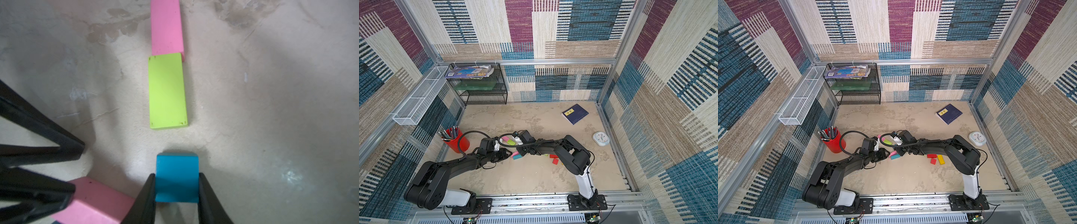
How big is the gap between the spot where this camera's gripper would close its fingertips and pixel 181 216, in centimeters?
2.5

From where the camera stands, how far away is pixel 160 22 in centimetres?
11.9

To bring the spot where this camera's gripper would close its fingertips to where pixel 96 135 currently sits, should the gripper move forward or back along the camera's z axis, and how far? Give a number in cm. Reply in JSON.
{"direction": "forward", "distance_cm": 2.0}

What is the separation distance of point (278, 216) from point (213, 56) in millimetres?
132

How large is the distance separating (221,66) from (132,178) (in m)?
0.123

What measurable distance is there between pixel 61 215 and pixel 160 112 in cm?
8.6

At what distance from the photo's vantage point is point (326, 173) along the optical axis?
0.095 m

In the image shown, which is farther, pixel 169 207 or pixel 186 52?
pixel 186 52

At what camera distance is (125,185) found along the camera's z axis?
0.104m

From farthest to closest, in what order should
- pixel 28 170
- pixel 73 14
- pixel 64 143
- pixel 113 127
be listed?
pixel 73 14 → pixel 113 127 → pixel 64 143 → pixel 28 170

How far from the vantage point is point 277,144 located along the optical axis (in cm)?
10.2

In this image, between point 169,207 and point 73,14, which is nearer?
point 169,207

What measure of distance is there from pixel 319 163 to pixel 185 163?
0.105 metres

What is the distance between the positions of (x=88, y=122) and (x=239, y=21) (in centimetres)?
17.7

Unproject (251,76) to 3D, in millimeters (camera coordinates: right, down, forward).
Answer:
(69, -29, 117)

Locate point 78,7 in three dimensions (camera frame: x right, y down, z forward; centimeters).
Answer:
(-12.1, -11.7, 15.3)

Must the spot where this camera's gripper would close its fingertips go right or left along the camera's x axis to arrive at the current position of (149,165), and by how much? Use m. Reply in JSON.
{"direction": "left", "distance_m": 0.024}

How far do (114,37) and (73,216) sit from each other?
0.149 meters

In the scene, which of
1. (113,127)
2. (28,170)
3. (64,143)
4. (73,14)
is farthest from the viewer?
(73,14)

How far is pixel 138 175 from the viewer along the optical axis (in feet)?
0.344

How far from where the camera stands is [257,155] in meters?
0.102

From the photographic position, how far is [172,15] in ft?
0.394

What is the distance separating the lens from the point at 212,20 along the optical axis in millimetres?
133

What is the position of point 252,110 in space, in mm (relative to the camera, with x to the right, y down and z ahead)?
(65, 0, 110)

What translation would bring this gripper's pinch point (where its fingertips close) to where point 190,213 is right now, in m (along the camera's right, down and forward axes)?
(0.009, 0.023, 0.001)

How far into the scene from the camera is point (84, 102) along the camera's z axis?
123 millimetres

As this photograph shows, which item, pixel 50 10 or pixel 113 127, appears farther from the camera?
pixel 50 10
